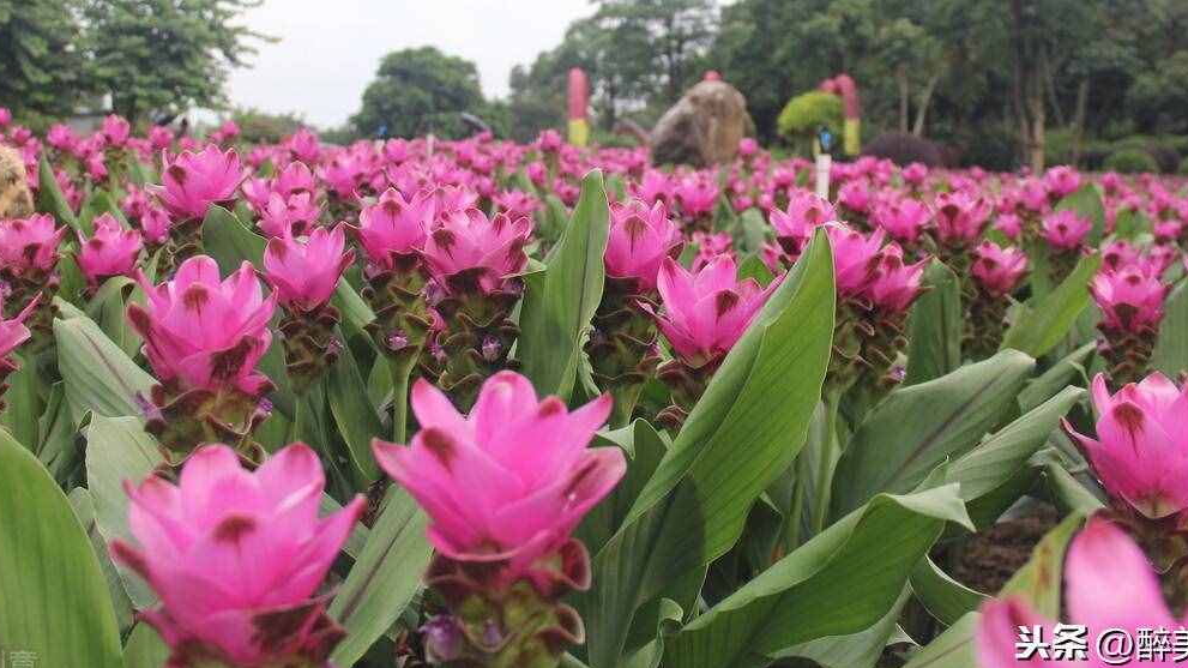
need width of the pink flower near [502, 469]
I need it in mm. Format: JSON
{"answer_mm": 99}

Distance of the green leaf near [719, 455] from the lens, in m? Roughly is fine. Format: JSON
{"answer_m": 0.54}

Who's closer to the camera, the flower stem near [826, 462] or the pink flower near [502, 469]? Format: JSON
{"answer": "pink flower"}

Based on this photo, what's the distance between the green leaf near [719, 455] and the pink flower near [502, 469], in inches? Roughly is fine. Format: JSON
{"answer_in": 5}

